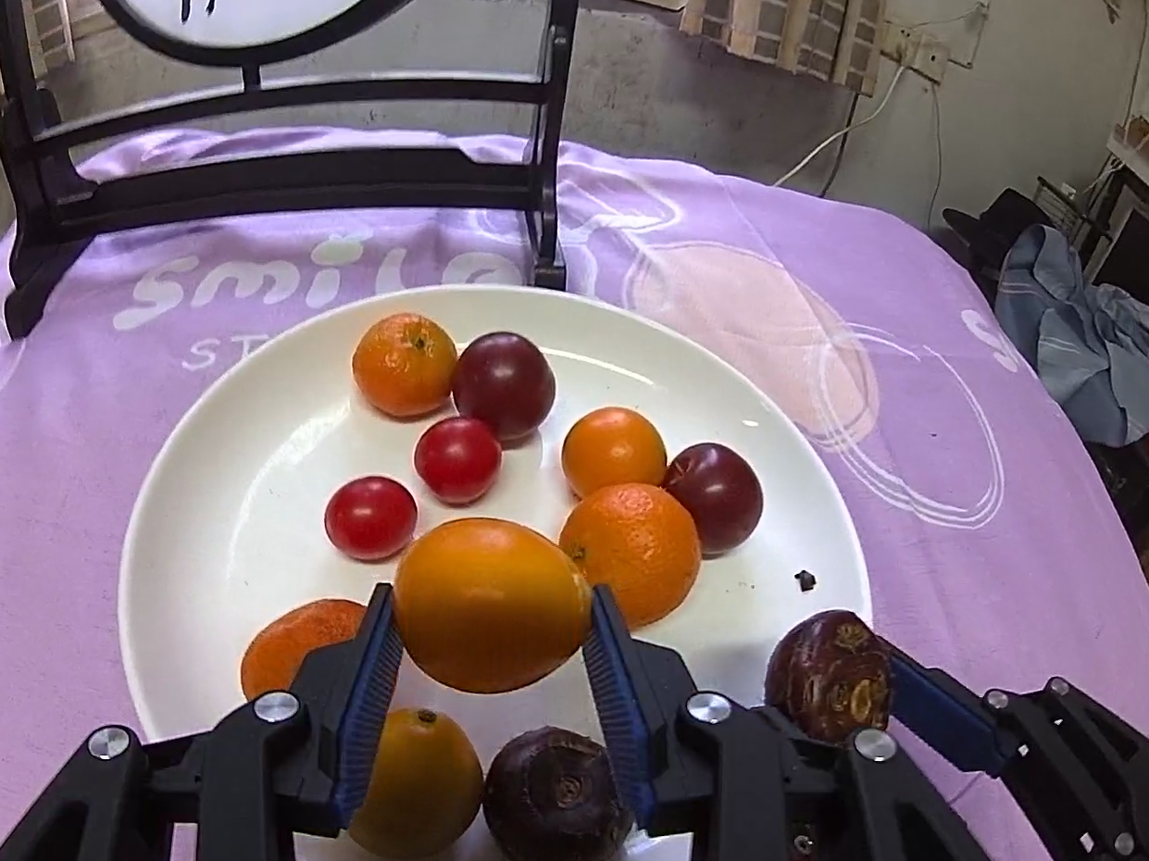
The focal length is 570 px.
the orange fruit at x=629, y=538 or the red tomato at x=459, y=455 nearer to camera The orange fruit.
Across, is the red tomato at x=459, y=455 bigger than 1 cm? Yes.
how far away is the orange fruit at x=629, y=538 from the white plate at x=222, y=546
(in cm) 13.8 cm.
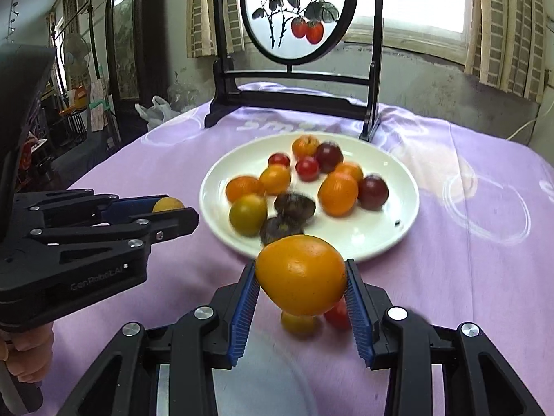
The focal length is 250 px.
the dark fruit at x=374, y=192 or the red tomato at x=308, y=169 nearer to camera The dark fruit.
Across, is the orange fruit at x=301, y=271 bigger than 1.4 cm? Yes.
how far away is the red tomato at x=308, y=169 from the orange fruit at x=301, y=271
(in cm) 23.4 cm.
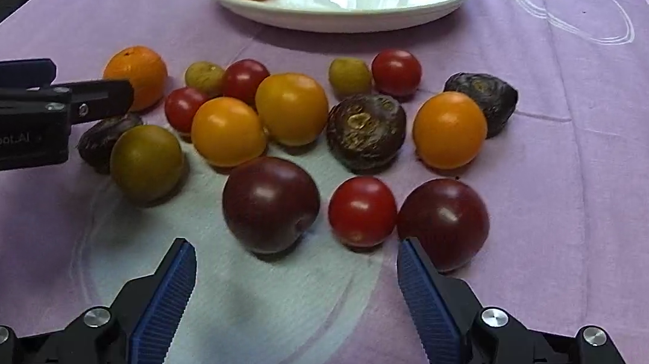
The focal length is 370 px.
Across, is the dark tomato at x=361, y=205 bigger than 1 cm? Yes.
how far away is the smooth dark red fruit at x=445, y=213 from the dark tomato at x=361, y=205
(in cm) 3.4 cm.
